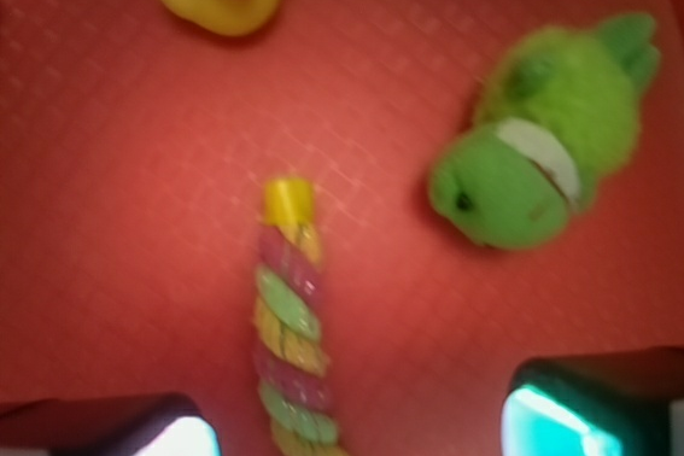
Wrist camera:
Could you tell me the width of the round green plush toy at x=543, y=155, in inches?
1.7 in
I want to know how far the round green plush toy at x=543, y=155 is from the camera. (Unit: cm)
9.2 cm
